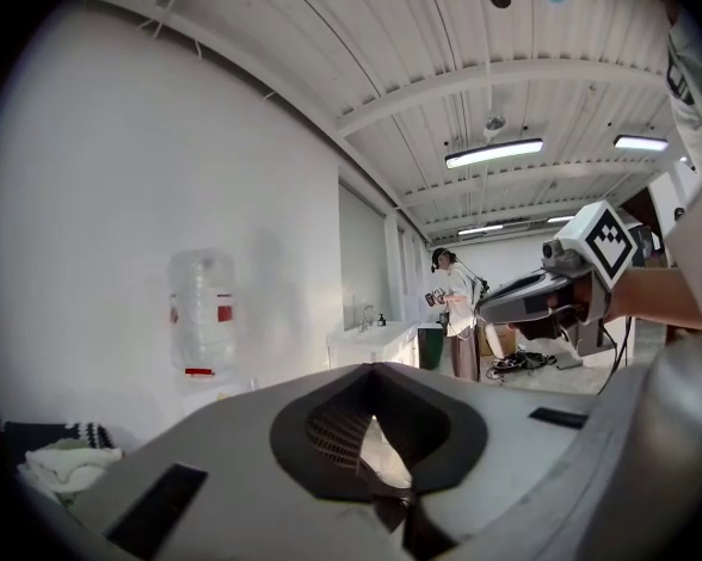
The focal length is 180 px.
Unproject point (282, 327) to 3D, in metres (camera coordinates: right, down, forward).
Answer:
(-0.431, 0.296, 1.082)

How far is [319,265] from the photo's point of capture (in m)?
1.43

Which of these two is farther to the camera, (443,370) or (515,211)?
(515,211)

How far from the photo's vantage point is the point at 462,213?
3591 mm

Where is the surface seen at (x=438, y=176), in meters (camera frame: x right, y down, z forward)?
(1.383, -1.675, 2.417)

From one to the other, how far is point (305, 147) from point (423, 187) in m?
2.27

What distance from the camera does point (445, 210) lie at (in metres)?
3.53

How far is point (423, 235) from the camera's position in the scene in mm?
4282

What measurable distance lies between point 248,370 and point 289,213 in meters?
1.03

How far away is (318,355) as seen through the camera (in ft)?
4.27

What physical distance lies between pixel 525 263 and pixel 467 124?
391.9cm

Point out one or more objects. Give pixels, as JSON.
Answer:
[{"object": "ribbed white ceiling", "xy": [509, 71]}]

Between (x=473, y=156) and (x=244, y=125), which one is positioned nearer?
(x=244, y=125)

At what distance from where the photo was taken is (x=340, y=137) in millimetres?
1498

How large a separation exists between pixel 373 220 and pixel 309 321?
2.12 metres

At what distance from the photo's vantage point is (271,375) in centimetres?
96.5

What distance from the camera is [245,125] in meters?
0.88

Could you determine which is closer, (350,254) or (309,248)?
(309,248)
